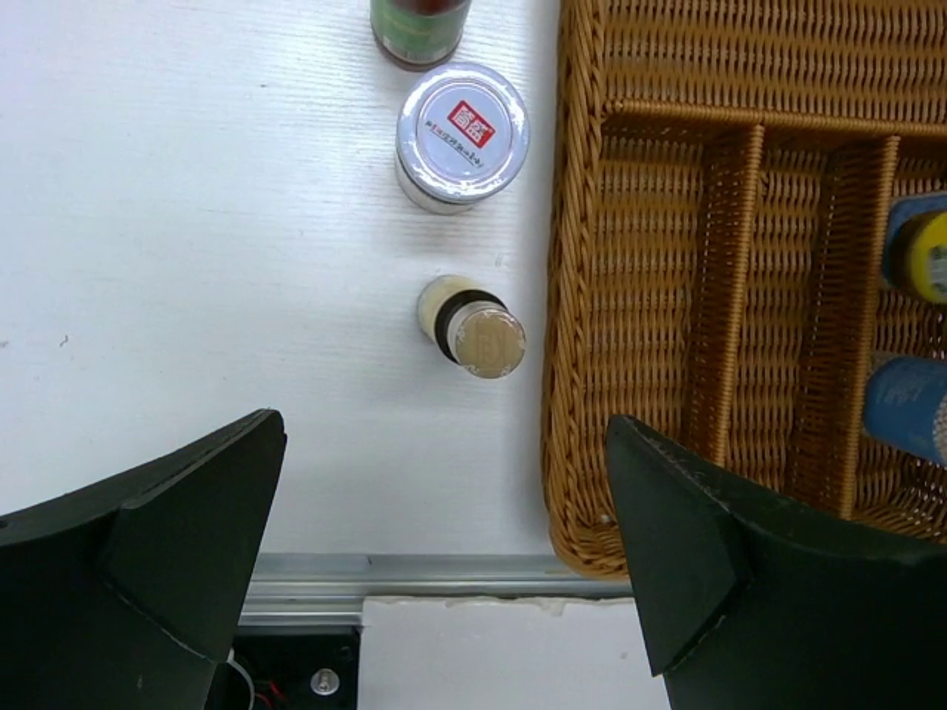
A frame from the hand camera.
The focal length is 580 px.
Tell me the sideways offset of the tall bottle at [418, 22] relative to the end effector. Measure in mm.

17 left

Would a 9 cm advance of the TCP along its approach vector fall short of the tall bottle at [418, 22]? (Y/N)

Y.

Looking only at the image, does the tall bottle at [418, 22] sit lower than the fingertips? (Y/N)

N.

